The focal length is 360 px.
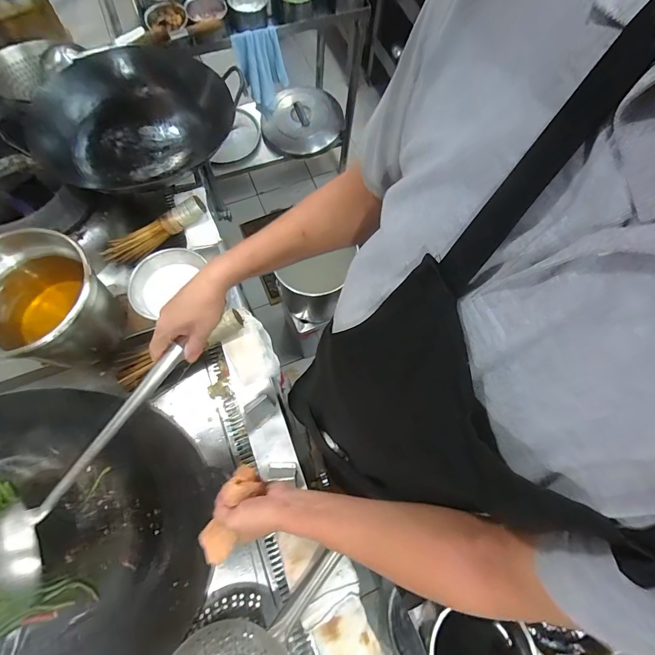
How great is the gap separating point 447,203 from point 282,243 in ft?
0.920

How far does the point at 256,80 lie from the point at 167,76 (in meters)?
0.483

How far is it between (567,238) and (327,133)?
1.687 metres

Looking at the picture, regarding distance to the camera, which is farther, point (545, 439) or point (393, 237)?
point (393, 237)

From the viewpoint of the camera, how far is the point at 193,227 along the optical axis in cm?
87.8

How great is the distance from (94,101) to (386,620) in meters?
1.489

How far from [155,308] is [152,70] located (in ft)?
1.869

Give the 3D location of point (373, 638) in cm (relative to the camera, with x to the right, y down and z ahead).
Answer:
(8.0, 54.2, 62.7)

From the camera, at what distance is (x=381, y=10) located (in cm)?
165.3

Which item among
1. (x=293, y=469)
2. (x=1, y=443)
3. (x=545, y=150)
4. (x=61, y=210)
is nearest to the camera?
(x=545, y=150)

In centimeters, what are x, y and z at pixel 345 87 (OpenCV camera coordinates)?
(10.4, -137.5, 206.6)

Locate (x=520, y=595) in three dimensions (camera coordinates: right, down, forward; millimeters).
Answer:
(163, 225, 303)

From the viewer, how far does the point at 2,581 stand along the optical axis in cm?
47.9

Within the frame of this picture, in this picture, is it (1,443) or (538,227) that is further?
(1,443)

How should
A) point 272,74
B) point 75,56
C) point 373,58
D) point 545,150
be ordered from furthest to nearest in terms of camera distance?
point 373,58, point 272,74, point 75,56, point 545,150

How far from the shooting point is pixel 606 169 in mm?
147

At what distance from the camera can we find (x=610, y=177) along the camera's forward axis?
0.146m

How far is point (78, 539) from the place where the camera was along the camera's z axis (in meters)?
0.570

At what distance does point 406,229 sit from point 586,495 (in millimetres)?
192

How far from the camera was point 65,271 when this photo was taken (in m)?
0.762

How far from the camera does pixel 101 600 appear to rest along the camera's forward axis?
0.538 meters

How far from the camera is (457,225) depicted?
223mm

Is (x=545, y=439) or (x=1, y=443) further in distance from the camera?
(x=1, y=443)
